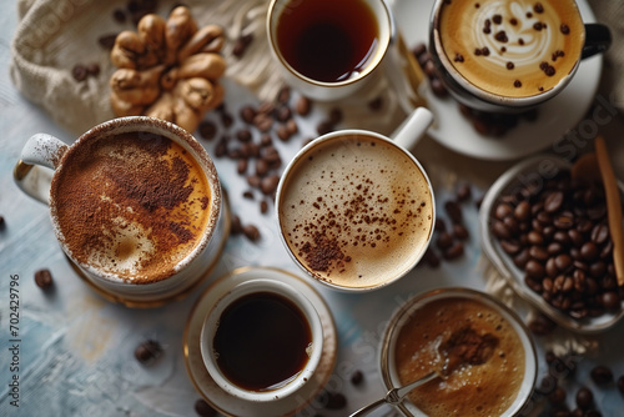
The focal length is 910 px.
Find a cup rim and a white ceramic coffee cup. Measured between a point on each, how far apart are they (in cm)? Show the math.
Cup rim: at (179, 140), depth ≈ 47.2 cm
White ceramic coffee cup: at (106, 281), depth ≈ 46.2 cm
Gap in the image plane ≈ 8.0 cm
Depth gap = 47.2 - 46.2 = 1.0 cm
Distance = √(gap in the image plane² + depth gap²) = √(8.0² + 1.0²) = 8.1 cm
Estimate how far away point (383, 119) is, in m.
0.543
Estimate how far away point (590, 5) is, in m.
0.532
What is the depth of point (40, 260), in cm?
53.2
